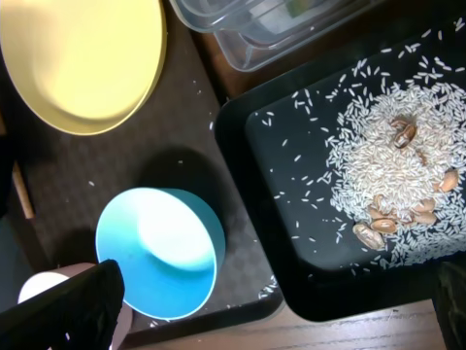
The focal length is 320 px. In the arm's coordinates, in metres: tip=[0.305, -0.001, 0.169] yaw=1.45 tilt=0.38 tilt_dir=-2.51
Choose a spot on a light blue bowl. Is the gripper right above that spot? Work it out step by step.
Light blue bowl: at (170, 288)
Spot straight below the gripper: (330, 184)
Error right in the picture ≈ -0.149 m
Error up in the picture ≈ -0.109 m
Picture right, in the arm's axes = (cos(yaw), sin(yaw)) = (cos(1.45), sin(1.45)) = (0.121, 0.993)
Picture up, in the arm's axes = (-sin(yaw), cos(yaw)) = (-0.993, 0.121)
Move = error right * picture right + error up * picture up = -0.149 * (0.121, 0.993) + (-0.109) * (-0.993, 0.121) = (0.090, -0.161) m
Target = tip + move = (0.305, -0.001) + (0.090, -0.161) = (0.395, -0.162) m
Length of the move = sqrt(0.090^2 + (-0.161)^2) = 0.184 m
Lined up (within 0.02 m)? 0.184 >= 0.02, so no
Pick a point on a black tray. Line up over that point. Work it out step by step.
Black tray: at (329, 296)
Spot straight below the gripper: (330, 184)
Error right in the picture ≈ 0.003 m
Error up in the picture ≈ -0.097 m
Picture right, in the arm's axes = (cos(yaw), sin(yaw)) = (cos(1.45), sin(1.45)) = (0.121, 0.993)
Picture up, in the arm's axes = (-sin(yaw), cos(yaw)) = (-0.993, 0.121)
Move = error right * picture right + error up * picture up = 0.003 * (0.121, 0.993) + (-0.097) * (-0.993, 0.121) = (0.097, -0.009) m
Target = tip + move = (0.305, -0.001) + (0.097, -0.009) = (0.402, -0.010) m
Length of the move = sqrt(0.097^2 + (-0.009)^2) = 0.097 m
Lined up to begin with (within 0.02 m)? 0.097 >= 0.02, so no
